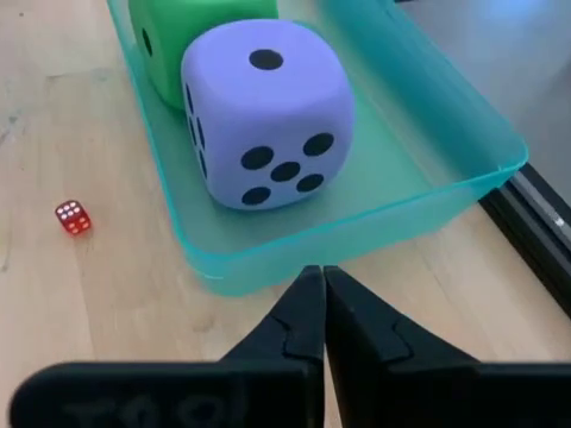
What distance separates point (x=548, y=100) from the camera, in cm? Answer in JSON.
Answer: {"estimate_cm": 170.0}
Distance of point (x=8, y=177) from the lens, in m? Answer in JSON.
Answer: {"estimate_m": 0.232}
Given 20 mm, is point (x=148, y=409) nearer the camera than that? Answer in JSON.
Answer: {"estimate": false}
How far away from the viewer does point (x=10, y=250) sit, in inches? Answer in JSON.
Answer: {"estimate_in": 8.2}
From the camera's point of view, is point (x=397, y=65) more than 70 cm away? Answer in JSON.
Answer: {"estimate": false}
